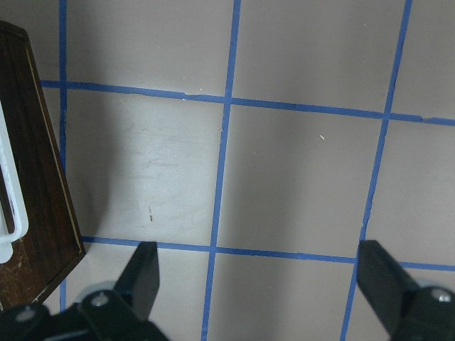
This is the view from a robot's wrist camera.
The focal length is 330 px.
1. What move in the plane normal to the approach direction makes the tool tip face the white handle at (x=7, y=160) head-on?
23.8 centimeters to the left, 1.2 centimeters up.
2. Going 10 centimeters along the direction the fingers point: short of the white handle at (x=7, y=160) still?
Yes.
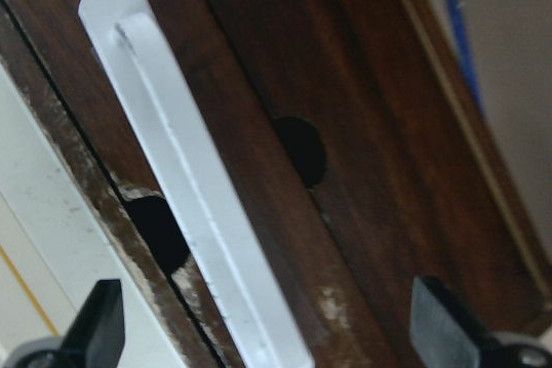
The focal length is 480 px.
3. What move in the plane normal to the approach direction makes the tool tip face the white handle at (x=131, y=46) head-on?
5.1 centimeters to the left, 7.5 centimeters up.
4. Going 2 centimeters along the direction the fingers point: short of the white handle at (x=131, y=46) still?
Yes.
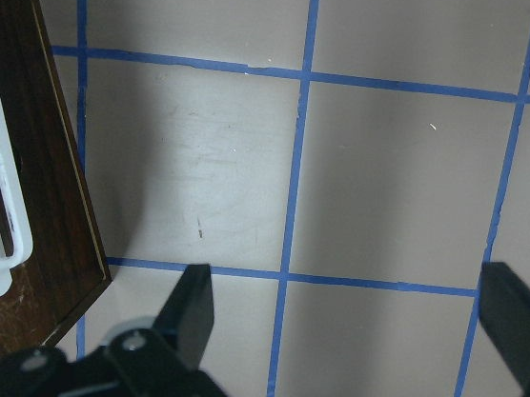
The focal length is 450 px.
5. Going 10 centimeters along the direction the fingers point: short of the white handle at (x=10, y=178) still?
Yes.
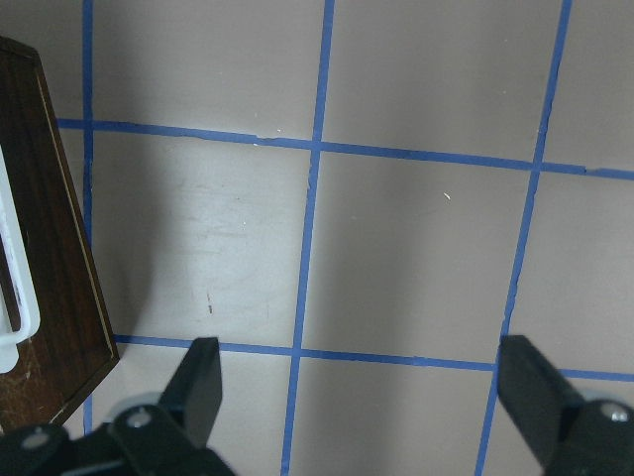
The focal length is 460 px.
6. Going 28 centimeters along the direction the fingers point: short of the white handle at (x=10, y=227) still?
No.
